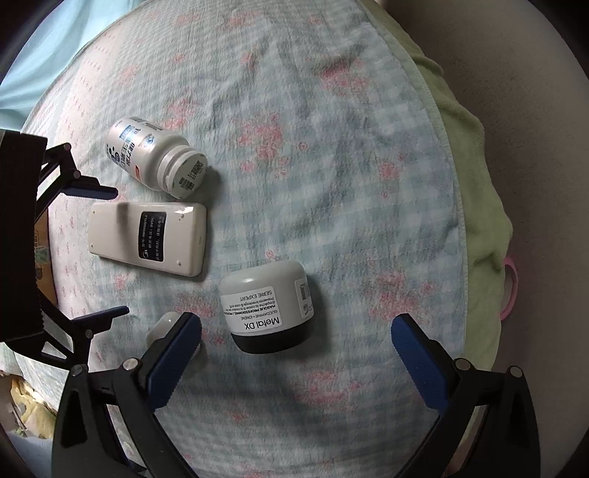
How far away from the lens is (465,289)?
0.139 metres

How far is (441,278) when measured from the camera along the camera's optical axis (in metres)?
0.141

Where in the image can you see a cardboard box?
(43, 257)

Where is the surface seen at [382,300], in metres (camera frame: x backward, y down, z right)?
(-0.150, 0.034, 0.062)

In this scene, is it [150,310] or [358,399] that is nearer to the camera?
[358,399]

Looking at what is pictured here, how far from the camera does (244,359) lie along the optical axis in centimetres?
16.4

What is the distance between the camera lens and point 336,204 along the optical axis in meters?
0.153

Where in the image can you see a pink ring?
(512, 289)

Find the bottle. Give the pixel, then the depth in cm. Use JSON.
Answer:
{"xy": [155, 157], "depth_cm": 13.6}

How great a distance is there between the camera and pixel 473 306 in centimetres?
14.3

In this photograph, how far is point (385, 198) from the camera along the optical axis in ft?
0.482

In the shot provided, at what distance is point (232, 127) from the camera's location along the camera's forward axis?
0.161 m

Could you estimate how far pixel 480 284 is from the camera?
0.147 meters

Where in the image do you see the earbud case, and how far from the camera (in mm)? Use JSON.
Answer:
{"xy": [162, 327], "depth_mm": 152}

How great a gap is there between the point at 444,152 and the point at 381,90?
71mm

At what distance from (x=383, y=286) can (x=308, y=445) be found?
0.167 metres

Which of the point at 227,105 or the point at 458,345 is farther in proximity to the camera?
the point at 227,105

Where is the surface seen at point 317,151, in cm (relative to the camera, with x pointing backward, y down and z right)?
(-15.3, -7.3, 1.6)

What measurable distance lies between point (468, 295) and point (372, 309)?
8.7cm

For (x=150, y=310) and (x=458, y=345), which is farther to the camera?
(x=150, y=310)

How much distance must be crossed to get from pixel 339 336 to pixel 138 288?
186 millimetres

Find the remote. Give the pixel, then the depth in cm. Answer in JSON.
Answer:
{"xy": [151, 236], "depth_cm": 16.0}
